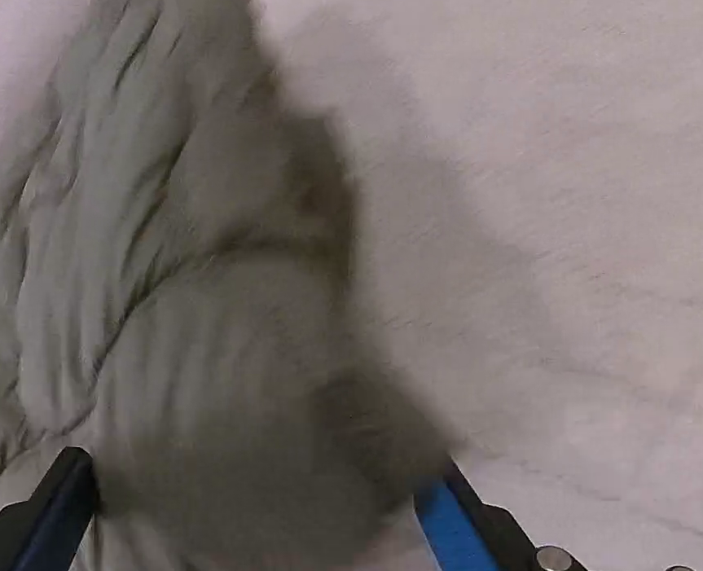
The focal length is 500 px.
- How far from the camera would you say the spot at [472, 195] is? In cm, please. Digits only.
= 19.3
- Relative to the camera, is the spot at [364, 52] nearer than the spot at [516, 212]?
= nope
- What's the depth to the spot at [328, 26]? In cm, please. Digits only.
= 30.1
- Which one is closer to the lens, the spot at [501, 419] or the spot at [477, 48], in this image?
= spot at [501, 419]
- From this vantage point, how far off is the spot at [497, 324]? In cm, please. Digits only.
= 16.6
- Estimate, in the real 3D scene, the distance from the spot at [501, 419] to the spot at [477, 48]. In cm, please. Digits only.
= 17.9
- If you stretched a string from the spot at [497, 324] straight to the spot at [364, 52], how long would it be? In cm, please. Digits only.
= 18.4
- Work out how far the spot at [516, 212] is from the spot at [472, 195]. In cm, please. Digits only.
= 2.0
